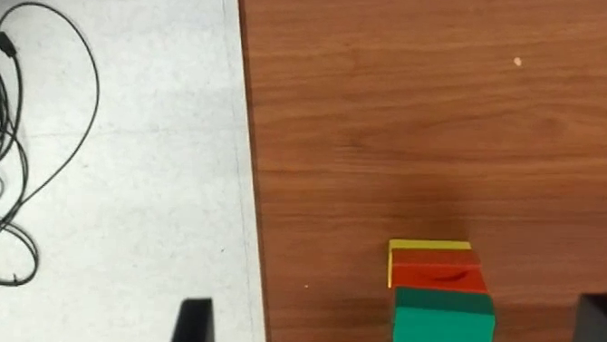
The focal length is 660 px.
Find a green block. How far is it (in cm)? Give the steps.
Location: (443, 319)
Edge pixels: (393, 316), (494, 325)
Apparent span = sqrt((494 - 393)**2 + (325 - 316)**2) = 101 px
Physical span ~ 6.4 cm
Distance = focal length * physical span / apparent span = 660 * 6.4 / 101 = 41.8 cm
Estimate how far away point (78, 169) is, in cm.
143.9
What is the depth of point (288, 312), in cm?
57.7
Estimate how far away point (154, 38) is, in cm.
130.6
